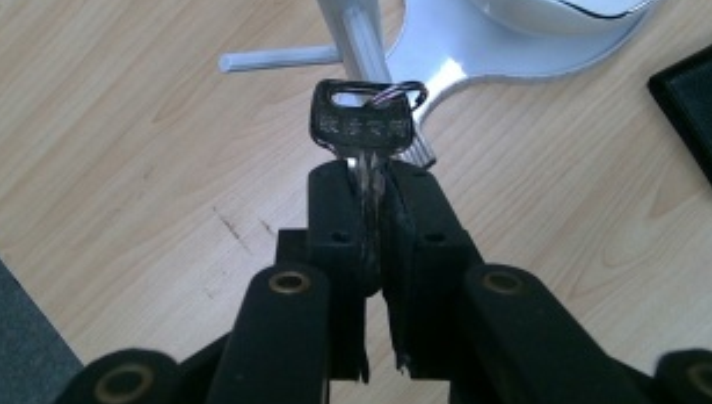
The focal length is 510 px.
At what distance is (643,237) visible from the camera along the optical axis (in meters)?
0.331

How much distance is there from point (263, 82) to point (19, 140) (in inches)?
7.87

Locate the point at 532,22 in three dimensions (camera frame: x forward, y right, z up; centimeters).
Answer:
(27.9, 9.6, 9.9)

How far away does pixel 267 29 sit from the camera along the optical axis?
1.173ft

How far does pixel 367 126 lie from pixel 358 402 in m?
0.274

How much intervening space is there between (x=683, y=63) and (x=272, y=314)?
0.344m

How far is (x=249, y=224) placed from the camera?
35.2 centimetres

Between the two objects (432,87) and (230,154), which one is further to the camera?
(230,154)

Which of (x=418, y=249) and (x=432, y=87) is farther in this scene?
(x=432, y=87)

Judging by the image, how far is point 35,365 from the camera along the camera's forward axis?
101.7 centimetres

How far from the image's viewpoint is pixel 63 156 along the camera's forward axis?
36.7 cm

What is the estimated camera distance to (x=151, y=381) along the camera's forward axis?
0.057 meters

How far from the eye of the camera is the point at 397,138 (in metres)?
0.110

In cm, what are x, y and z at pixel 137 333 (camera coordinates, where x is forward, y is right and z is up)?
(35.5, -15.7, -9.4)

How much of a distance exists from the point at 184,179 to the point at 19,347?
0.943 metres

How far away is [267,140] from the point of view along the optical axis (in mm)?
354

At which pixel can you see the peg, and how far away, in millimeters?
(281,61), 198 millimeters

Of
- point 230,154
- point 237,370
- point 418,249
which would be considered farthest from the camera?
point 230,154
